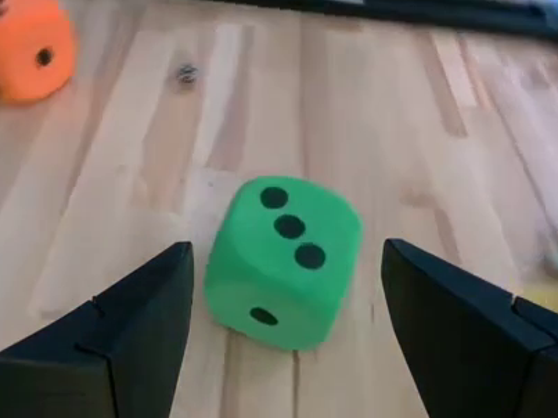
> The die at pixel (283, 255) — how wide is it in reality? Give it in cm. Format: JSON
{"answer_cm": 7.7}
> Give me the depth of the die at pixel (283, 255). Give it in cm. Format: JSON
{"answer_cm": 24.3}
